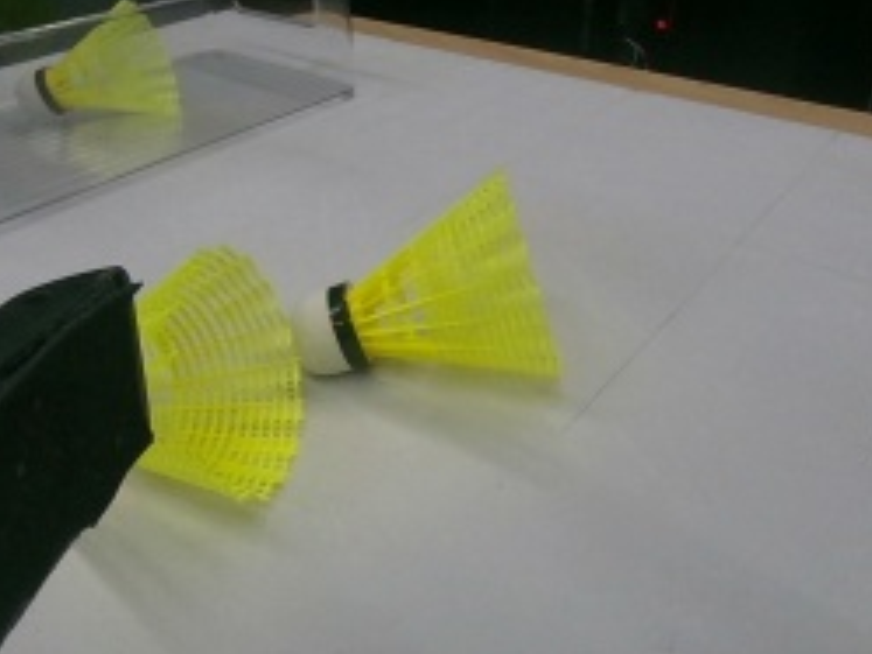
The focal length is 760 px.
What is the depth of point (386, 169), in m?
0.371
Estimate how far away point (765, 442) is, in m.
0.214
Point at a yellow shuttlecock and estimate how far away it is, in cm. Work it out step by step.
Location: (443, 309)
Endpoints: (295, 335), (529, 273)
Size in pixels = sqrt((529 - 295)**2 + (335 - 273)**2) = 242 px
Actual size ~ 7.2 cm
Distance from the camera = focal length * actual size / size in pixels = 760 * 7.2 / 242 = 22.6 cm
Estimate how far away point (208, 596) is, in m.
0.174
